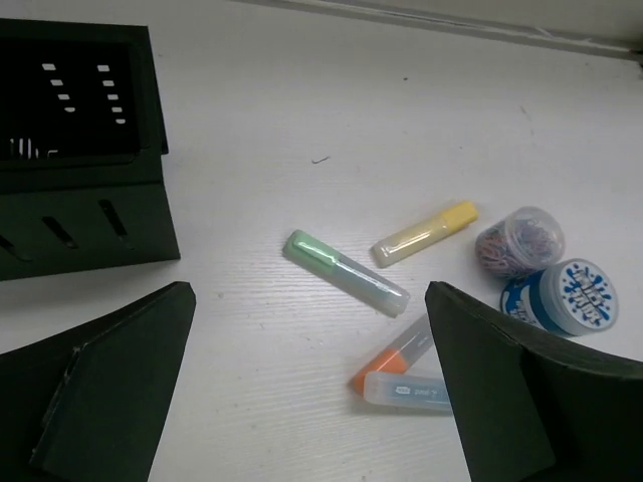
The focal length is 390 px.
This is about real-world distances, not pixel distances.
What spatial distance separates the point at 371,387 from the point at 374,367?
0.020 meters

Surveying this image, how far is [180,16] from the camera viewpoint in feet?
1.332

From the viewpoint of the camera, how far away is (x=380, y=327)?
339 mm

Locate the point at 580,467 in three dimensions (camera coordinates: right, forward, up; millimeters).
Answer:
(44, 67, -38)

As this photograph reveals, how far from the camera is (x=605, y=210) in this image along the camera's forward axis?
46.6 cm

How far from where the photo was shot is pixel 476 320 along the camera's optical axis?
0.103m

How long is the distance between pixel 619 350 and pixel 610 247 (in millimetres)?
120

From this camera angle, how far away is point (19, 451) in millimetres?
67

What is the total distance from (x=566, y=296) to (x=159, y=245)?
320 mm

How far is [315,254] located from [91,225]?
16.9 centimetres

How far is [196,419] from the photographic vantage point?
27.9cm

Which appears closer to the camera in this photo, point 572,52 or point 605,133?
point 605,133

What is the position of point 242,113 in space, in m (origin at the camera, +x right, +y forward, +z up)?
(-0.080, 0.382, 0.129)

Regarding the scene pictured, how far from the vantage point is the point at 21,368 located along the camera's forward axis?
71mm

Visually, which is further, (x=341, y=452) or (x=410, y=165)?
(x=410, y=165)

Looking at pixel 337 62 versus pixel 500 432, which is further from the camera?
pixel 337 62

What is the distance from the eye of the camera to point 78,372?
0.081m
